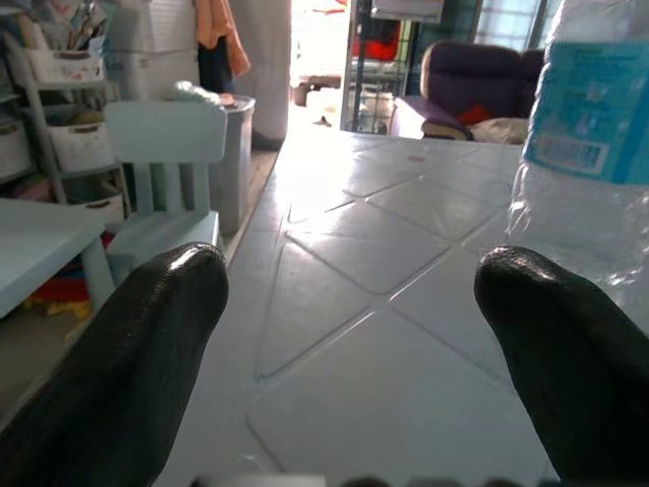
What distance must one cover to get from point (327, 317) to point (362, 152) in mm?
371

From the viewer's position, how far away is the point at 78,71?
121.6 centimetres

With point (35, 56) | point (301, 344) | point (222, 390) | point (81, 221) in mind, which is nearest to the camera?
point (222, 390)

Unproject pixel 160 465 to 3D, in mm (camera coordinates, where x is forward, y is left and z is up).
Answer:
(69, 28, -37)

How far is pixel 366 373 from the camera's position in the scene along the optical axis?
205mm

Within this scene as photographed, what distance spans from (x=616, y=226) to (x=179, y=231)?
3.676 feet

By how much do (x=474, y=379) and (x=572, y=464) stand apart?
0.465ft

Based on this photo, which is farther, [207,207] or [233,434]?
[207,207]

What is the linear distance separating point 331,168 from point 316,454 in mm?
379

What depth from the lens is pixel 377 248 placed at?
0.33 m

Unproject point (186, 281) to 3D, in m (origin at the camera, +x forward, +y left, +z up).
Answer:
(0.078, 0.027, -0.007)

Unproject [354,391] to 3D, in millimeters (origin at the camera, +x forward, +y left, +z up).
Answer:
(194, -11, -69)

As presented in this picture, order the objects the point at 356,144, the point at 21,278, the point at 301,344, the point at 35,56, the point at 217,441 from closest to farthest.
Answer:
the point at 217,441
the point at 301,344
the point at 356,144
the point at 21,278
the point at 35,56

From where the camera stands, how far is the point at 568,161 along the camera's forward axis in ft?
0.62

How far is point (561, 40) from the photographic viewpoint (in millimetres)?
181

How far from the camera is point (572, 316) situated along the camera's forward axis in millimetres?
70

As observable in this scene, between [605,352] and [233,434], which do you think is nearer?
[605,352]

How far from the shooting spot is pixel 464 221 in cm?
38.6

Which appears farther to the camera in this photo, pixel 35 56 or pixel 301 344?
pixel 35 56

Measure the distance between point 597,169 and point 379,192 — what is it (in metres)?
0.27

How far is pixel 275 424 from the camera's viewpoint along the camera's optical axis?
0.17 m

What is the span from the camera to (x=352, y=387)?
0.20m

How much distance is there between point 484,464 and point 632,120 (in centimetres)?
15.4
